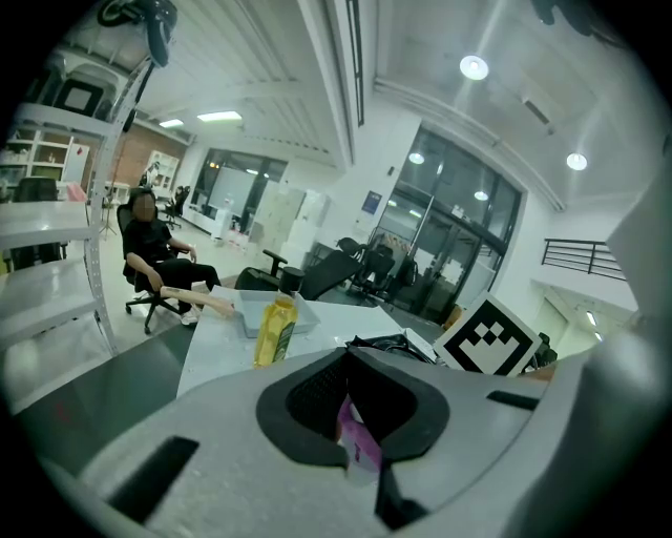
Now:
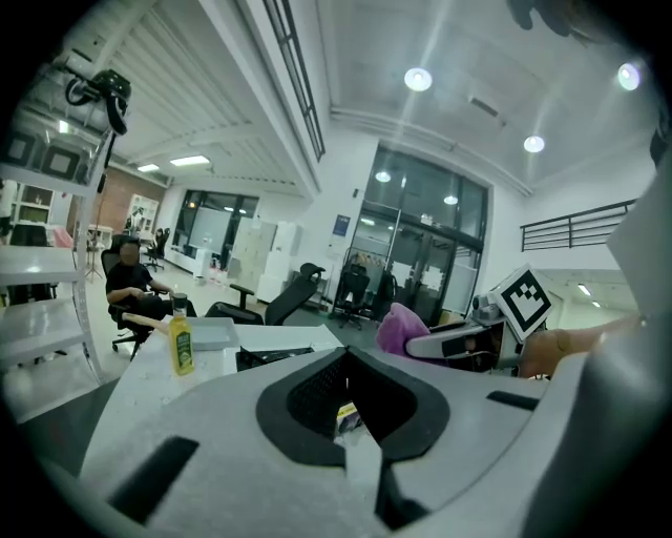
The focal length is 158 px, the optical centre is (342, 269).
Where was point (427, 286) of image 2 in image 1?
[445, 278]
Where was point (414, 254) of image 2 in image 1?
[438, 244]
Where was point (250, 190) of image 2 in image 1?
[278, 154]
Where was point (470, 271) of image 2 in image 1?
[489, 272]
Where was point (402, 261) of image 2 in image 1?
[426, 249]
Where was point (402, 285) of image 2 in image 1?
[422, 273]
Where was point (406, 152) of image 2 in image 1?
[447, 138]
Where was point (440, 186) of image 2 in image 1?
[473, 179]
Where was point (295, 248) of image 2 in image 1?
[321, 219]
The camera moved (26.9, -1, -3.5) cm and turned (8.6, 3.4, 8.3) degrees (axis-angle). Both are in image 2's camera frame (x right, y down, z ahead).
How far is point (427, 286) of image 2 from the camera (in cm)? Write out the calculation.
Same point in image 1: (445, 278)
Lens distortion: too large to triangulate
Depth ≈ 359.5 cm
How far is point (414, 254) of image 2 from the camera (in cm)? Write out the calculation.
Same point in image 1: (438, 244)
Lens distortion: too large to triangulate
Depth ≈ 360.1 cm
